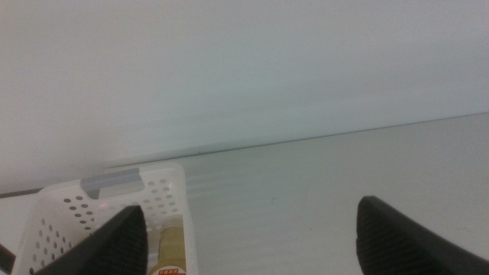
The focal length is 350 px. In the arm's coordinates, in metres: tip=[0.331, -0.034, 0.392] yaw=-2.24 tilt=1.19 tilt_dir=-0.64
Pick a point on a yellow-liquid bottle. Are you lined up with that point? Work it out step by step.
Yellow-liquid bottle: pixel (172, 244)
Going straight down, the gripper lands: below the image
Gap right in the image ~ -0.135 m
Gap up in the image ~ 0.180 m
Image right, in the arm's axes = (cos(yaw), sin(yaw)) = (cos(-2.24), sin(-2.24)) = (-0.620, -0.784)
Image up, in the arm's axes = (-sin(yaw), cos(yaw)) = (0.784, -0.620)
Move = gap right * image right + gap up * image up = -0.135 * (-0.620, -0.784) + 0.180 * (0.784, -0.620) = (0.225, -0.006) m
Goal = tip + move = (0.331, -0.034) + (0.225, -0.006) = (0.556, -0.040) m
Length of the move = sqrt(0.225**2 + (-0.006)**2) = 0.225 m
Lined up (within 0.02 m)? 0.225 >= 0.02, so no
